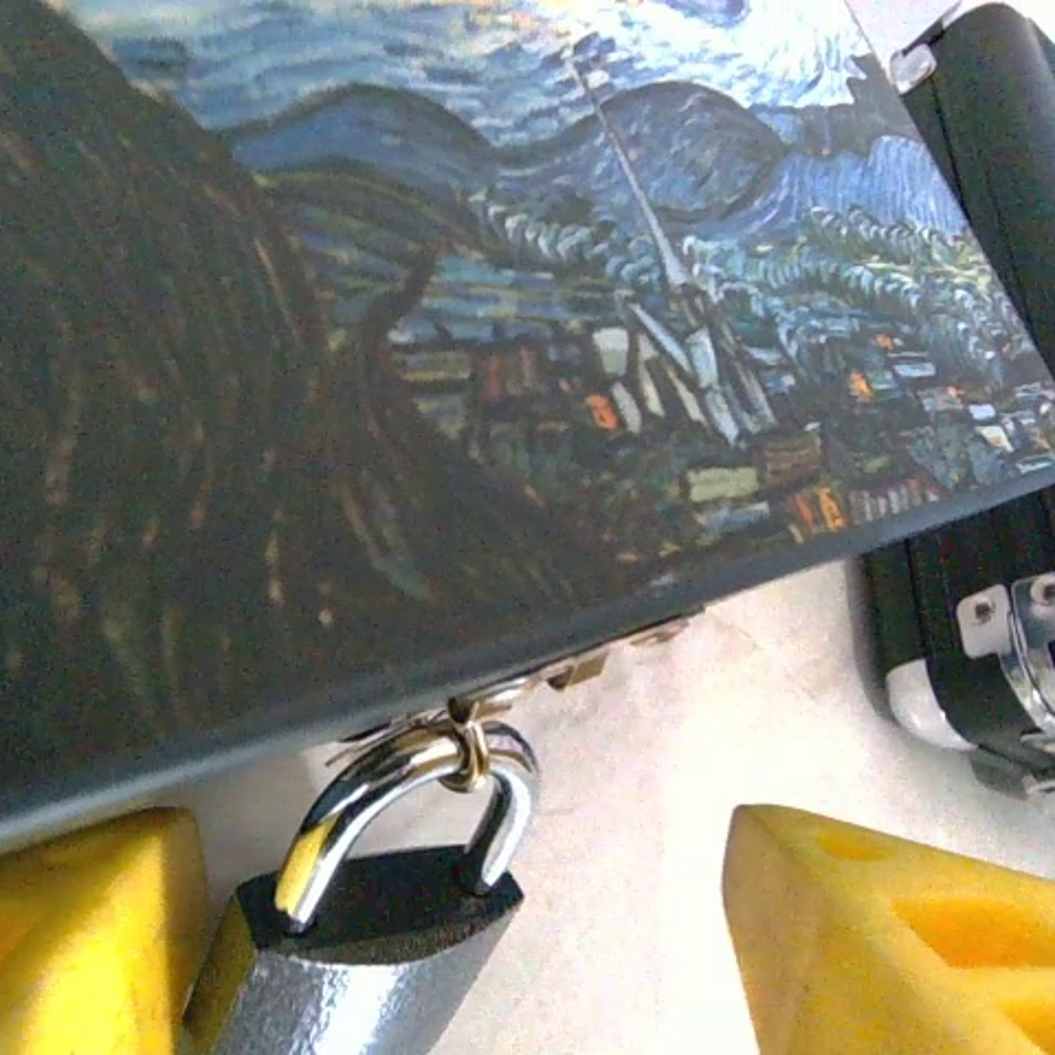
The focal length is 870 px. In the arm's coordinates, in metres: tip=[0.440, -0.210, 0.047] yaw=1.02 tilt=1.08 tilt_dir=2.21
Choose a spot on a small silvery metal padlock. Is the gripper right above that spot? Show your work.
Small silvery metal padlock: at (370, 952)
Spot straight below the gripper: (459, 857)
Gap right in the picture ≈ -0.011 m
Gap up in the picture ≈ -0.009 m
Picture right, in the arm's axes = (cos(yaw), sin(yaw)) = (cos(1.02), sin(1.02)) = (0.523, 0.852)
Picture up, in the arm's axes = (-sin(yaw), cos(yaw)) = (-0.852, 0.523)
Move = gap right × picture right + gap up × picture up = -0.011 × (0.523, 0.852) + (-0.009) × (-0.852, 0.523) = (0.002, -0.014) m
New position = tip + move = (0.440, -0.210) + (0.002, -0.014) = (0.442, -0.224) m
Length of the move = √(0.002² + (-0.014)²) = 0.014 m
Lined up (within 0.02 m)? 0.014 < 0.02, so yes
